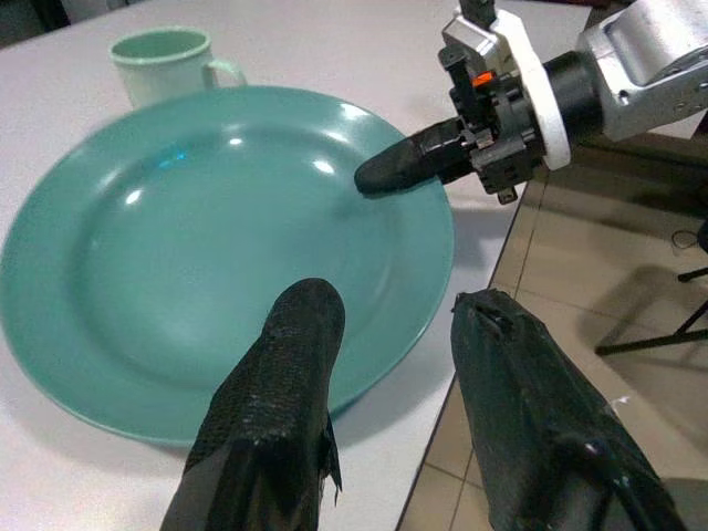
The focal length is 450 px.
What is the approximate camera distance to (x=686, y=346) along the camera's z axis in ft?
3.13

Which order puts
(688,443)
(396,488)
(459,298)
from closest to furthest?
1. (459,298)
2. (396,488)
3. (688,443)

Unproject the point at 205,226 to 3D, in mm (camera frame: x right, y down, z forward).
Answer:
(-86, -22, 255)

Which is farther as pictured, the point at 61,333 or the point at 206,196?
the point at 206,196

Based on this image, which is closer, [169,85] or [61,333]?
[61,333]

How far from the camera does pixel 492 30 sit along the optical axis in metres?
0.23

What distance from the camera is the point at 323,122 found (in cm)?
28.2

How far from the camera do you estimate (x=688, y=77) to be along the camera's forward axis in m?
0.19

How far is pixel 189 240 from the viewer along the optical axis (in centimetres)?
24.8

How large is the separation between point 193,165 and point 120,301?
10.0 centimetres

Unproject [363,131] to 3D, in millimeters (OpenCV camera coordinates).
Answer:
(4, -82, 277)

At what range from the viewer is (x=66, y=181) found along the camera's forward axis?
24.3cm

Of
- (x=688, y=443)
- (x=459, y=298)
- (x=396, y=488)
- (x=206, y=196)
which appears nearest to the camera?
(x=459, y=298)

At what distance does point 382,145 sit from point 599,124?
0.380 feet

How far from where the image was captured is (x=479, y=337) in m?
0.08

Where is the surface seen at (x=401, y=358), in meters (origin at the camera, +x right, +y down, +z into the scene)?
(0.018, 0.038, 0.183)

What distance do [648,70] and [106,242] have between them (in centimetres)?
27.4

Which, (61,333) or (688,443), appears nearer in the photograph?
(61,333)

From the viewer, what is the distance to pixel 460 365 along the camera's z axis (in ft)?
0.31

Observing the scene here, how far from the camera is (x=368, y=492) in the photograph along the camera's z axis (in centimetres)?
18.1

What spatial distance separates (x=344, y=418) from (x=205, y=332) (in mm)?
76
